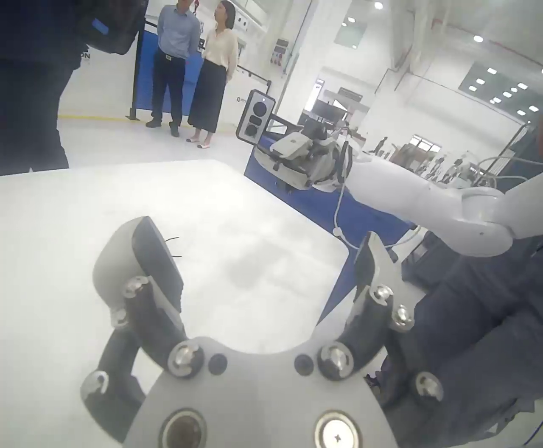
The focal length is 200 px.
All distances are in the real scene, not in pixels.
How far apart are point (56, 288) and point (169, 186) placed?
0.338 meters

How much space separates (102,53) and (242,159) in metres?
2.065

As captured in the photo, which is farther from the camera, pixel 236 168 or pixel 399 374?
pixel 236 168

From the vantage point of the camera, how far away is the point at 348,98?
482.6 cm

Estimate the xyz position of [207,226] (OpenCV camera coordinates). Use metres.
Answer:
(-0.126, 0.005, 0.460)

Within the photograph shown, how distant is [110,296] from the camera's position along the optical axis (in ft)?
0.252

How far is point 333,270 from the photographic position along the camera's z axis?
0.499 meters

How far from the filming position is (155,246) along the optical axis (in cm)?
9.8

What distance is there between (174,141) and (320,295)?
2.925 m

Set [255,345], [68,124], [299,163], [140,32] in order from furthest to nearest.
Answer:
[140,32] > [68,124] > [255,345] > [299,163]

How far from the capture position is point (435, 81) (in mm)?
4273

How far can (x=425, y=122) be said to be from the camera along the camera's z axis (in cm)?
460.1

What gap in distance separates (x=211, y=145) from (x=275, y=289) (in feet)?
10.268

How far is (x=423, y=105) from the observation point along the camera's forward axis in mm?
4512

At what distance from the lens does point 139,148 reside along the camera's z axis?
85.00 inches

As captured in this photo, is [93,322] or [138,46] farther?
[138,46]

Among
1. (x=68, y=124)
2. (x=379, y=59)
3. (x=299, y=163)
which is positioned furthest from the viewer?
(x=379, y=59)

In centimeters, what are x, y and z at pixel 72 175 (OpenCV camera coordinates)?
(-40.8, -10.3, 41.1)

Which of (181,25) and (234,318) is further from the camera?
(181,25)

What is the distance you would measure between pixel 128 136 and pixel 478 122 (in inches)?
263.60

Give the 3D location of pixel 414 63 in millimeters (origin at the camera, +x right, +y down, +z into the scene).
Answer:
(3460, -3676, 4300)

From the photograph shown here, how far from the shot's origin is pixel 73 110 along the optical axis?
88.46 inches

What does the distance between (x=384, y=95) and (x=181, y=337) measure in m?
6.424
